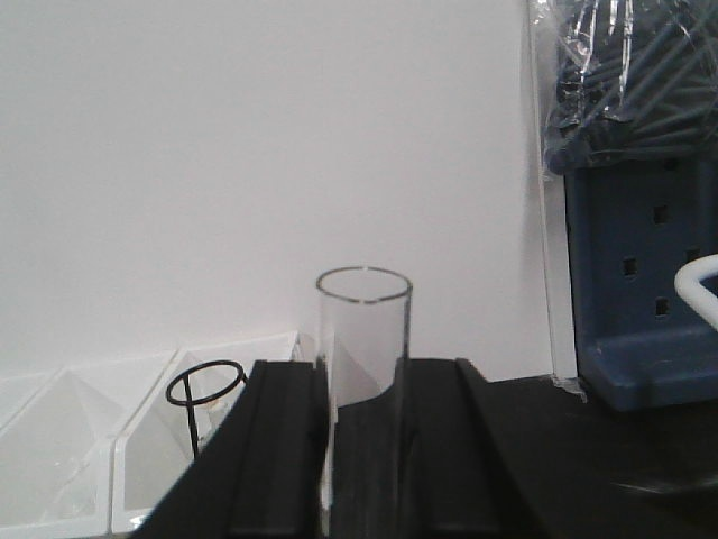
[INFO] estimated depth of the surface at [561, 432] (inches): 23.7
[INFO] the surface at [29, 240] z-depth (inches): 26.6
[INFO] more distant of the surface at [471, 477] / the surface at [65, 496]: surface at [65, 496]
[INFO] depth at the surface at [91, 350] (inches): 28.4
[INFO] the surface at [487, 151] depth from viewpoint (inches): 24.7
[INFO] distance camera to the surface at [86, 46] (inches): 23.9
